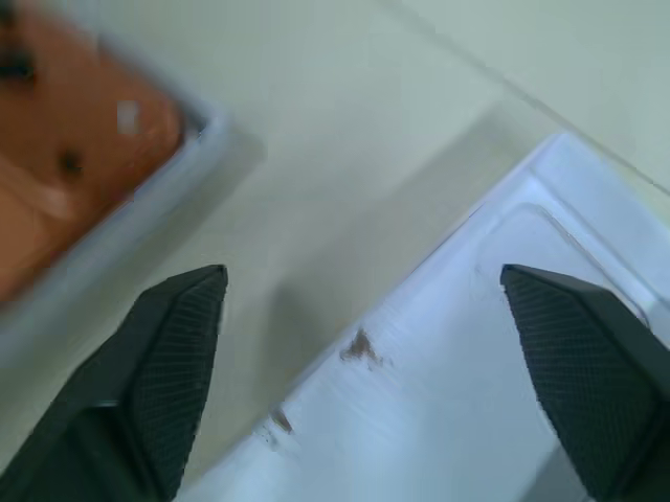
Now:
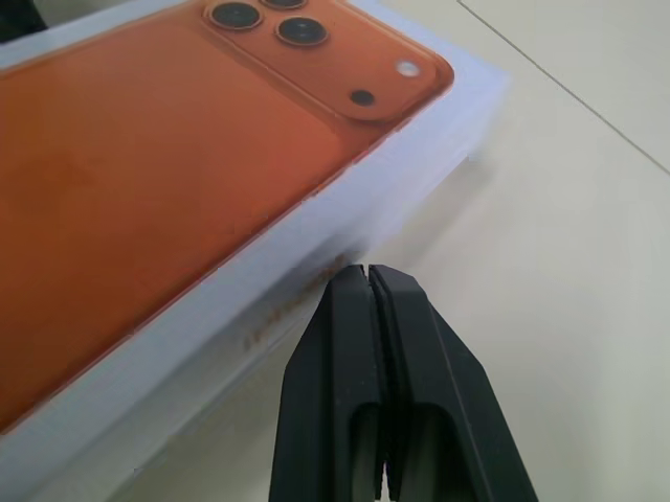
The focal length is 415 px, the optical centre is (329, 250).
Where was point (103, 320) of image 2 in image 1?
out of view
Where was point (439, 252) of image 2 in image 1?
[274, 257]
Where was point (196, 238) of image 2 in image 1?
out of view
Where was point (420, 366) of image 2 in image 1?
on the gripper
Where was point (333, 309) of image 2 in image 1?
on the gripper
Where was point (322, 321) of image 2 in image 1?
on the gripper
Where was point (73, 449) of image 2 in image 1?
out of view
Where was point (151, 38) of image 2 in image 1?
out of view
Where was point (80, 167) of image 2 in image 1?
out of view
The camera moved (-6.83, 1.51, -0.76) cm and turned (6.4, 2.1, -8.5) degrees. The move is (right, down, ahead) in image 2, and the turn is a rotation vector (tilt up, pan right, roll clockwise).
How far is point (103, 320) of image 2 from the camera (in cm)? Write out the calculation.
Same point in image 1: out of view, so can't triangulate
Depth by eye ≈ 7.2 cm
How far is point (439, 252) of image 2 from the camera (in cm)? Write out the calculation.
Same point in image 1: (274, 257)
Lens distortion: small
Corrected for the turn = (274, 257) rotated by (-6.4, -2.1, 8.5) degrees = (254, 294)
Shift in x = 254 - 439 = -185 px
Pixels from centre = 254 - 329 = -75 px
Depth = (focal length × move right - pixels from centre × move ahead) / shift = (415 × (-6.83) - (-75) × (-0.76)) / (-185) = (-2834.45 - 57) / (-185) = -2891.45 / (-185) = 15.6 cm
